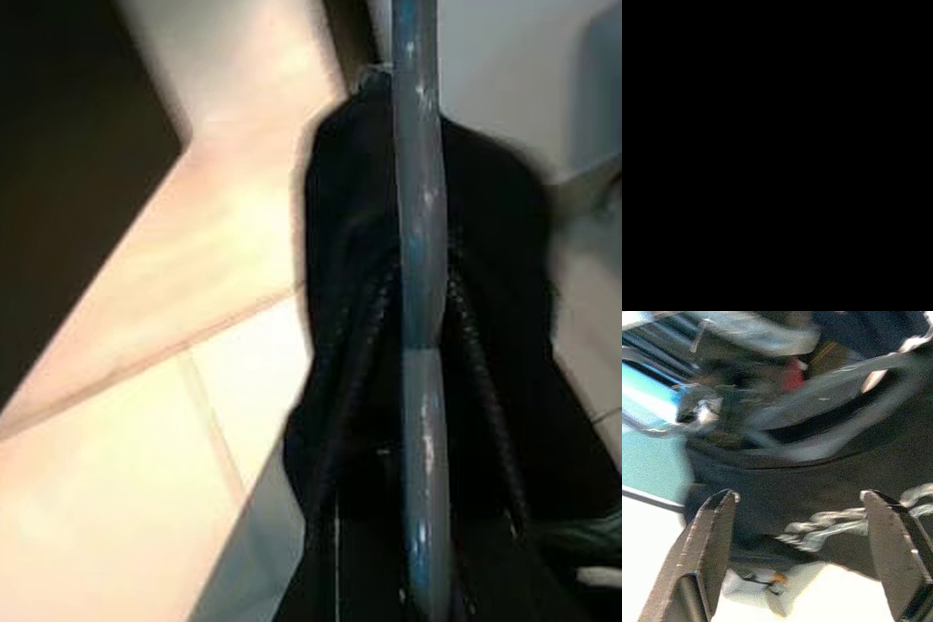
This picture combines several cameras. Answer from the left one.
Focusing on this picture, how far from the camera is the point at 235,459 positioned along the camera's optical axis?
109.6cm

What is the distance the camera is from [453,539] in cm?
7.6

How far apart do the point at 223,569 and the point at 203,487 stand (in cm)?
13.0

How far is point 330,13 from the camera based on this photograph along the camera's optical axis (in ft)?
3.218

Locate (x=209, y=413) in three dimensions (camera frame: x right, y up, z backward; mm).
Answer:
(-147, -150, -1164)

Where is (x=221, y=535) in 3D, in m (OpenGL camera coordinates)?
(-0.116, -0.288, -1.022)

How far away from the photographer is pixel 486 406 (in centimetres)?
8.7

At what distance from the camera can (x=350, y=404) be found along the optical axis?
0.278ft

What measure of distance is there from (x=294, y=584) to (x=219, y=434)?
3.525ft

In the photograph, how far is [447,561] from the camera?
73 mm

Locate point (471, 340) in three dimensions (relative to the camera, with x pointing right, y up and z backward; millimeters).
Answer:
(18, -3, -91)

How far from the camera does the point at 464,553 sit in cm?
7.6

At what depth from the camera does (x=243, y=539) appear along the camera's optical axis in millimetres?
1008

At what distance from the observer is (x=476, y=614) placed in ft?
0.228

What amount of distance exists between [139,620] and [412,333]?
98.9 cm
